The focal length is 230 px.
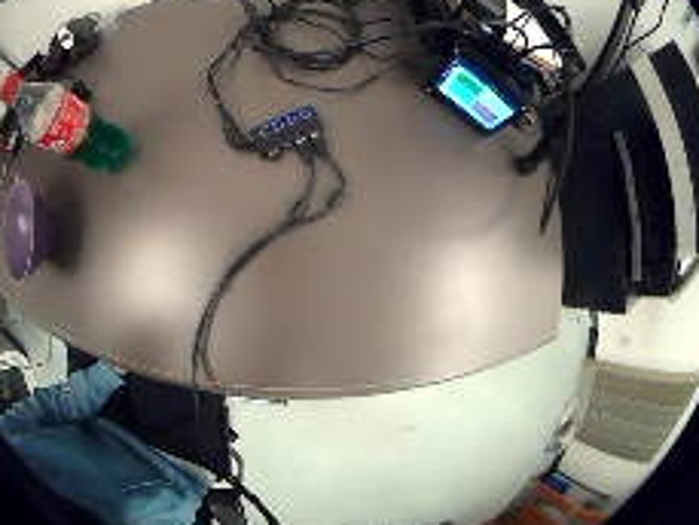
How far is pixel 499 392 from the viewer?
1.405m

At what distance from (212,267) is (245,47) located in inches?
13.10

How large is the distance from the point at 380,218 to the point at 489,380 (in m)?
1.702

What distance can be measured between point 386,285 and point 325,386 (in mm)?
140

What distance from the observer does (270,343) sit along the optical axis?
0.835 ft

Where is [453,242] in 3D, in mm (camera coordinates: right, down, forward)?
(129, -21, 277)

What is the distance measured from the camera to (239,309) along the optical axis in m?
0.248

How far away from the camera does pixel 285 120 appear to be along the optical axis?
229mm

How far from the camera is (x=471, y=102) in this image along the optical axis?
0.747 ft

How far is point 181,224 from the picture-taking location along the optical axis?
23.4cm

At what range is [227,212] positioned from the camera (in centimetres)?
24.3

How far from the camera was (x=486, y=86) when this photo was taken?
7.45 inches

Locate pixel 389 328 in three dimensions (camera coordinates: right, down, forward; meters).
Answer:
(0.046, 0.077, 0.270)

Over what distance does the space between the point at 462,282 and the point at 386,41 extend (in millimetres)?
377

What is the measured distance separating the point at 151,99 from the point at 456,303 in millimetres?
523

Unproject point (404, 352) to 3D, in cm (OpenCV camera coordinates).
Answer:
(6.6, 11.0, 27.4)

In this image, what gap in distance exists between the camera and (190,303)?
0.790 feet

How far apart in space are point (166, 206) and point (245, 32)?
0.298 m
